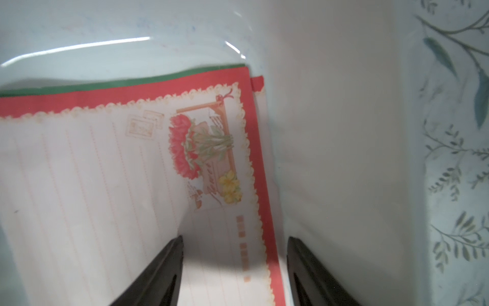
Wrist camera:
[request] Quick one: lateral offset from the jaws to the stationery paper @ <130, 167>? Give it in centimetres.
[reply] 5.5 cm to the left
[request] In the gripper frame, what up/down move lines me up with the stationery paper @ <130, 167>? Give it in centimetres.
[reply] 4.2 cm up
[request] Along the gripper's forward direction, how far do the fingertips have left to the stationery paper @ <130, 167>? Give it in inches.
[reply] 0.4 in
